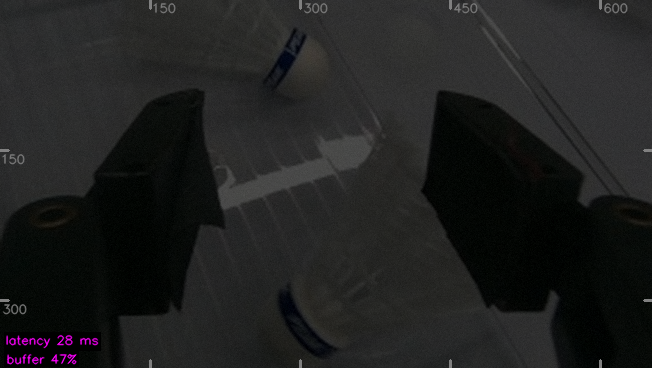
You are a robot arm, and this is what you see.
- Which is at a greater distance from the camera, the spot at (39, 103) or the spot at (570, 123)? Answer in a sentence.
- Comparing the spot at (570, 123) and the spot at (39, 103), the more distant object is the spot at (570, 123).
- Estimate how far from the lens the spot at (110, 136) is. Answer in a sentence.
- In camera coordinates, the spot at (110, 136) has a depth of 0.188 m.
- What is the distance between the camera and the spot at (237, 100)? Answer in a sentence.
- The distance between the camera and the spot at (237, 100) comes out to 0.207 m.
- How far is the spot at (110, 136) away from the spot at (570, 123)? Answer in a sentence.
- Between the spot at (110, 136) and the spot at (570, 123), the distance is 0.209 m.
